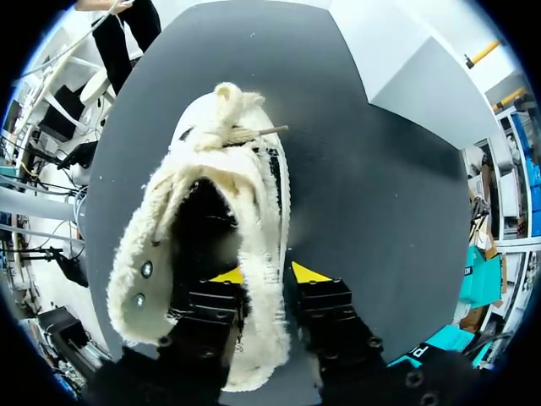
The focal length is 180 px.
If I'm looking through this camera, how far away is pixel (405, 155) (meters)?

0.184

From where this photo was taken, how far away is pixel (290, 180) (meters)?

0.163

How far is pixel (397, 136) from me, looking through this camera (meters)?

0.186

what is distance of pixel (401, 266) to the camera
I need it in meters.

0.164

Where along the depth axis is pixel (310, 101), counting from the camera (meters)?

0.178

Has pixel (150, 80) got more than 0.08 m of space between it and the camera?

Yes.

